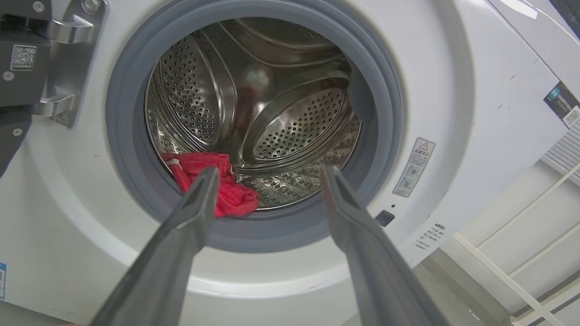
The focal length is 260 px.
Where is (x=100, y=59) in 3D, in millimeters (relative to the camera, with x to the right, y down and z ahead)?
(-192, -105, 246)

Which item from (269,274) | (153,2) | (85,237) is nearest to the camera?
(153,2)

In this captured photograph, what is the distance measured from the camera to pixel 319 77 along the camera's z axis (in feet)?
2.151

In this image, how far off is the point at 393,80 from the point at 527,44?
0.441 ft

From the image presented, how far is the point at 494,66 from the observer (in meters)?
0.267

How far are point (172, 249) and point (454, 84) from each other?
1.051 ft

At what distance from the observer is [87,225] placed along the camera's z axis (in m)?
0.329

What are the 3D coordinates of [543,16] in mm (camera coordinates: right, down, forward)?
(248, -143, 250)

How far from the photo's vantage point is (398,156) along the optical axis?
334 millimetres

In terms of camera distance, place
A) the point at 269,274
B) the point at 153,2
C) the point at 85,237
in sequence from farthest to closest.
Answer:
the point at 269,274 > the point at 85,237 > the point at 153,2

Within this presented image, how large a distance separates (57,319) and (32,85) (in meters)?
0.460

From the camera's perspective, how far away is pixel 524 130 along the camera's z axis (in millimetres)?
308

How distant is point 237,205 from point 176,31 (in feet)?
0.862

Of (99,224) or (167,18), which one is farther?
(99,224)

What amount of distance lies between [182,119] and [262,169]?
0.264 metres

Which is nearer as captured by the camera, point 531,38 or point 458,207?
point 531,38

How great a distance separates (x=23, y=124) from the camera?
0.214 meters

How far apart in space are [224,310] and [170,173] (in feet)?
0.807

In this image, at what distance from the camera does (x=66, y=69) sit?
0.240m

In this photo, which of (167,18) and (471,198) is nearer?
(167,18)

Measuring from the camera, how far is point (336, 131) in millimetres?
735

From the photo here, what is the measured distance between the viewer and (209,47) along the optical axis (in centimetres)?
59.5

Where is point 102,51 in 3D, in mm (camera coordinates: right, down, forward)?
(-187, -112, 242)
